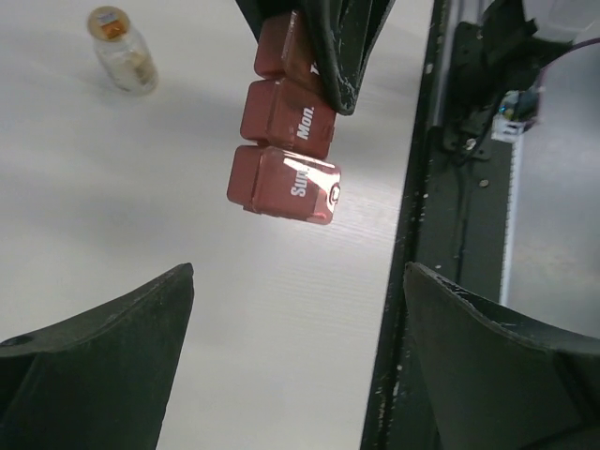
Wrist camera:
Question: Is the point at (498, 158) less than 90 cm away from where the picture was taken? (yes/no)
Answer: yes

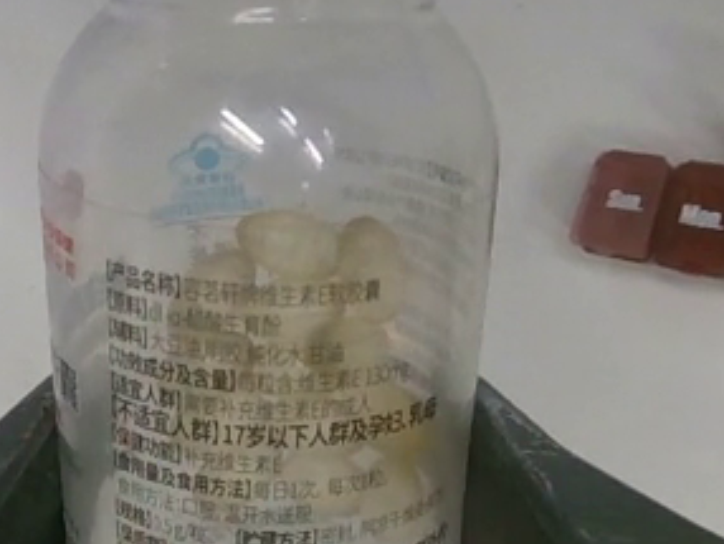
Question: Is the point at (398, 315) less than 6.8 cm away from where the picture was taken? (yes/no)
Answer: no

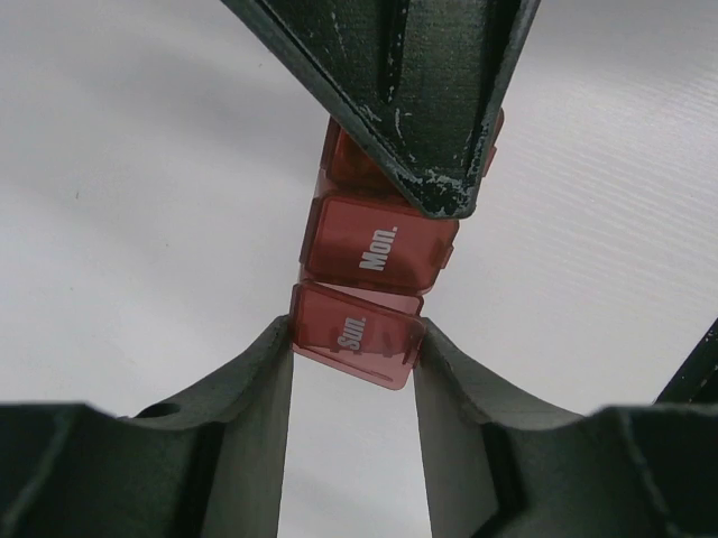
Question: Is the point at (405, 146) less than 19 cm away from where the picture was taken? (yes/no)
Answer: yes

